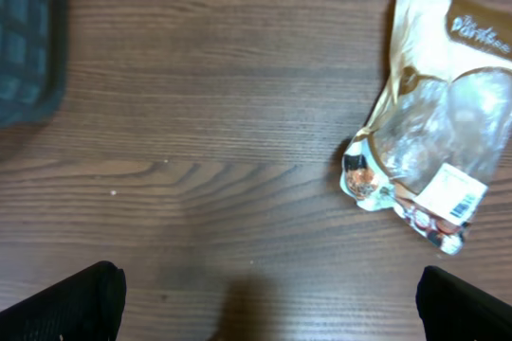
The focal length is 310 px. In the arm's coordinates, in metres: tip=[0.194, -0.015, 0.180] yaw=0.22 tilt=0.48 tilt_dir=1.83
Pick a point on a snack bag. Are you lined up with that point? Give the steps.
Snack bag: pixel (475, 56)
Going straight down, the gripper lands at: (271, 212)
Error right in the picture ≈ 0.167 m
Error up in the picture ≈ 0.134 m
Picture right, in the arm's axes = (cos(yaw), sin(yaw)) = (cos(0.22), sin(0.22)) = (0.976, 0.218)
Picture up, in the arm's axes = (-sin(yaw), cos(yaw)) = (-0.218, 0.976)
Move = error right × picture right + error up × picture up = 0.167 × (0.976, 0.218) + 0.134 × (-0.218, 0.976) = (0.134, 0.167) m
Target = tip + move = (0.194, -0.015) + (0.134, 0.167) = (0.328, 0.152) m
Length of the move = √(0.134² + 0.167²) = 0.214 m
Lined up (within 0.02 m)? 0.214 ≥ 0.02, so no
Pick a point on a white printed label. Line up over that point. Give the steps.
White printed label: pixel (451, 194)
Going straight down, the gripper lands at: (271, 212)
Error right in the picture ≈ 0.145 m
Error up in the picture ≈ 0.020 m
Picture right, in the arm's axes = (cos(yaw), sin(yaw)) = (cos(0.22), sin(0.22)) = (0.976, 0.218)
Picture up, in the arm's axes = (-sin(yaw), cos(yaw)) = (-0.218, 0.976)
Move = error right × picture right + error up × picture up = 0.145 × (0.976, 0.218) + 0.020 × (-0.218, 0.976) = (0.137, 0.051) m
Target = tip + move = (0.194, -0.015) + (0.137, 0.051) = (0.331, 0.036) m
Length of the move = √(0.137² + 0.051²) = 0.146 m
Already lined up (within 0.02 m)? 0.146 ≥ 0.02, so no
